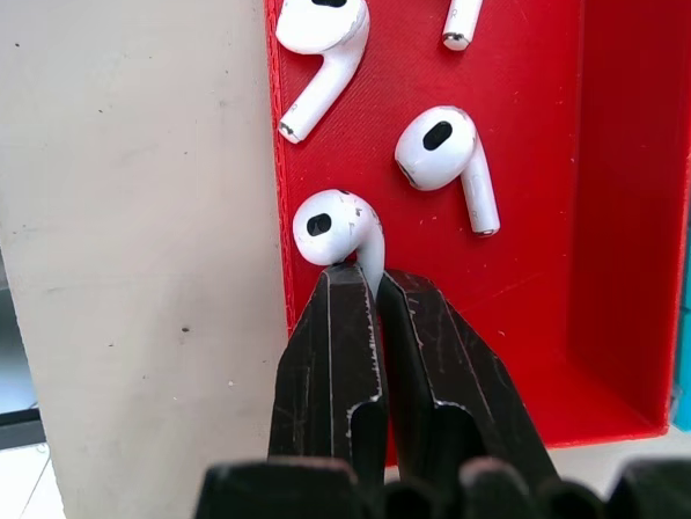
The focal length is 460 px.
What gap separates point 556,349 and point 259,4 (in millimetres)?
121

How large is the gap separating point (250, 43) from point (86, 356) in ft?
0.288

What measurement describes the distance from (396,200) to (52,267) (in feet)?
0.279

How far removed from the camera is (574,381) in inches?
4.89

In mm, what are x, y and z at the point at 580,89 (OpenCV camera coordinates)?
(57, -41, 110)

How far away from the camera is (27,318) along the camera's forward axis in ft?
0.363

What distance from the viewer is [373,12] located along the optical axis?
10.2 centimetres

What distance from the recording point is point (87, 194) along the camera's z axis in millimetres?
107

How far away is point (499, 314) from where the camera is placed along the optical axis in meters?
0.126

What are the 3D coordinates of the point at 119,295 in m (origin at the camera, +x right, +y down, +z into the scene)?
(-0.056, 0.009, 0.113)

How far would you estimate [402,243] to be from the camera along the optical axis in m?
0.113

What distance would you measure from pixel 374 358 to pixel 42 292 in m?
0.092

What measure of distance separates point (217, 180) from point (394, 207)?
0.143ft

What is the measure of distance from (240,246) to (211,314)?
19 millimetres

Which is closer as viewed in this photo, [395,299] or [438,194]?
[395,299]

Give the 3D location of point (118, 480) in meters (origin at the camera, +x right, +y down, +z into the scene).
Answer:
(-0.062, 0.060, 0.123)

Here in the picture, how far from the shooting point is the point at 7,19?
0.098 metres

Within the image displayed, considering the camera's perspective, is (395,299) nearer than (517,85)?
Yes

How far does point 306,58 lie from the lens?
0.325ft

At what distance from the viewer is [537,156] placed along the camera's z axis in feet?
0.370
